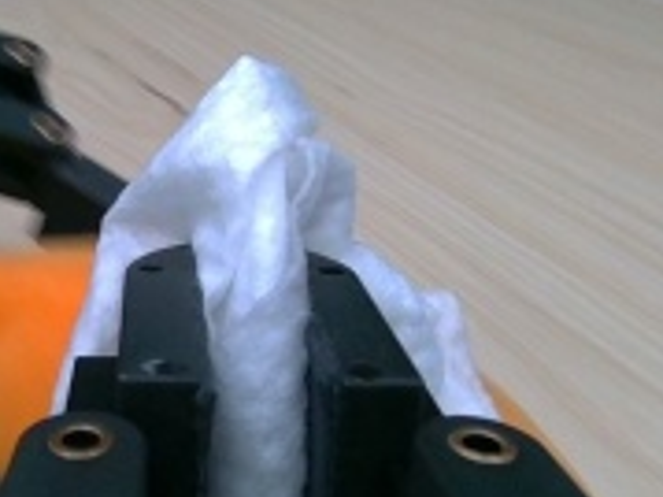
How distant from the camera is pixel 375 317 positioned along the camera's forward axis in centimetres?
8.7

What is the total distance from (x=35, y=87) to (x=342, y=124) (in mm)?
249

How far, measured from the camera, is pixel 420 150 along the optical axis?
0.390 metres

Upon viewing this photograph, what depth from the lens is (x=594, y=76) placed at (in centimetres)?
46.5

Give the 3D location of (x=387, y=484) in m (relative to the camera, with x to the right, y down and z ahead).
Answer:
(0.005, 0.022, 0.077)

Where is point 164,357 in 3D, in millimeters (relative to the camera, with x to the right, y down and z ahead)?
(-15, 10, 73)

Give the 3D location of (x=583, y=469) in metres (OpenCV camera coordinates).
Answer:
(0.072, 0.065, 0.258)

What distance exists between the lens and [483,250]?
1.099 ft

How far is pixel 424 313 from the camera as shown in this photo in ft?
0.356

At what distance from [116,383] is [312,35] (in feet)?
1.408

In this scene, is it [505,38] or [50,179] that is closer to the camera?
[50,179]

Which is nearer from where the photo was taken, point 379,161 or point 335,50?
point 379,161

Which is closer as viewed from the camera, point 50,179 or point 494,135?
point 50,179

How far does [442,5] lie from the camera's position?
0.526m

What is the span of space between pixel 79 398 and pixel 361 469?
1.07 inches

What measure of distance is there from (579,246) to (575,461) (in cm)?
10.8

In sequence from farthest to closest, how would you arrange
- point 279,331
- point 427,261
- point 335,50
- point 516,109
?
1. point 335,50
2. point 516,109
3. point 427,261
4. point 279,331

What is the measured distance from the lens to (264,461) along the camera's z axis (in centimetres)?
8.2

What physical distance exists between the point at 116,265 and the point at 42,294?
0.065 feet

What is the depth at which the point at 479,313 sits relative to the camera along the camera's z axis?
12.04 inches

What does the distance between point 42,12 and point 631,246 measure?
349 mm

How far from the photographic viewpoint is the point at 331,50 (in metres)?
0.464

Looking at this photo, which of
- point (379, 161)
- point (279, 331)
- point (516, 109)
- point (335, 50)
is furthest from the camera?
point (335, 50)
